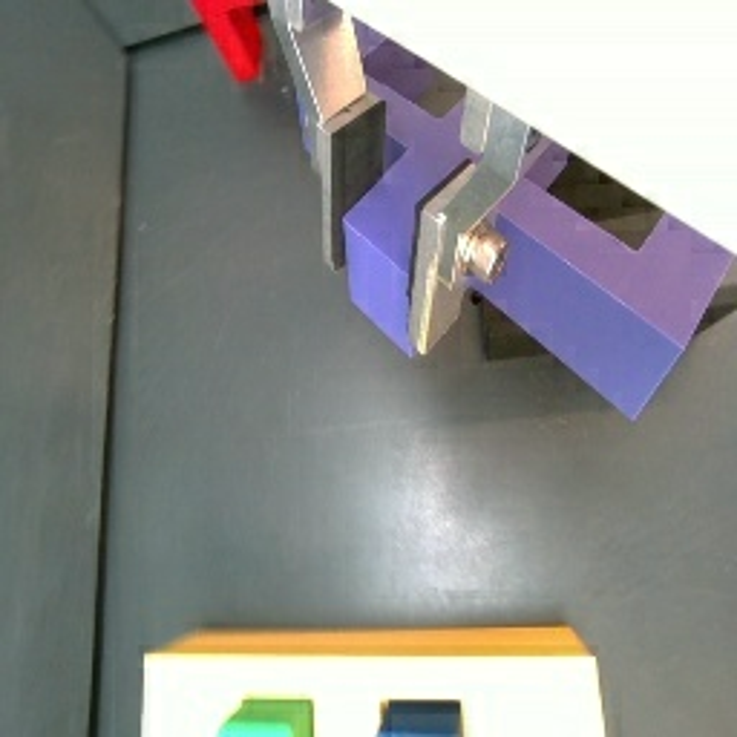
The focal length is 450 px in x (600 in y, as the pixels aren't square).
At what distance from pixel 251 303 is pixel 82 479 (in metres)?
0.151

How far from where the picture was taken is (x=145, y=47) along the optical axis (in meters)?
0.387

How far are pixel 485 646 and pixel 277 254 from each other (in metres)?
0.232

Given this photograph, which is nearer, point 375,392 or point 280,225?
point 375,392

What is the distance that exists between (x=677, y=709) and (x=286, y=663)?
0.207 meters

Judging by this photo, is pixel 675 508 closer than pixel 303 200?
Yes

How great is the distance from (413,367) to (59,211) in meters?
0.275

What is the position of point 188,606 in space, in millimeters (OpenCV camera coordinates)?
(-117, 120, 305)

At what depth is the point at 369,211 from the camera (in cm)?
15.2

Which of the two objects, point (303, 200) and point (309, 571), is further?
point (303, 200)

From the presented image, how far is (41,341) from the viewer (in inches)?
12.32

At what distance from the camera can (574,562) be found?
25.7cm

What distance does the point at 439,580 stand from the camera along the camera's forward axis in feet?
0.892

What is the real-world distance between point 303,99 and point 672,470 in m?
0.249

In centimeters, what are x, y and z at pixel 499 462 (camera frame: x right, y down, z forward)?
(8.5, 4.1, 27.4)

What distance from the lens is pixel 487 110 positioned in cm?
10.4

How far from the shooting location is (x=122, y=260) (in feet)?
1.180

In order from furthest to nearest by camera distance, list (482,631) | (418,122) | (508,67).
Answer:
(482,631) → (418,122) → (508,67)

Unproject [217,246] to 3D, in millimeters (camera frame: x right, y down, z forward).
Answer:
(-108, -71, 342)

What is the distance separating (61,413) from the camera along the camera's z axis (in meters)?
0.315

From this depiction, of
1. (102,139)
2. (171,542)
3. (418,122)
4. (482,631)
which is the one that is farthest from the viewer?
(102,139)

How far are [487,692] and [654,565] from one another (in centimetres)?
11.6

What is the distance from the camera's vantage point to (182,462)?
32.2 centimetres
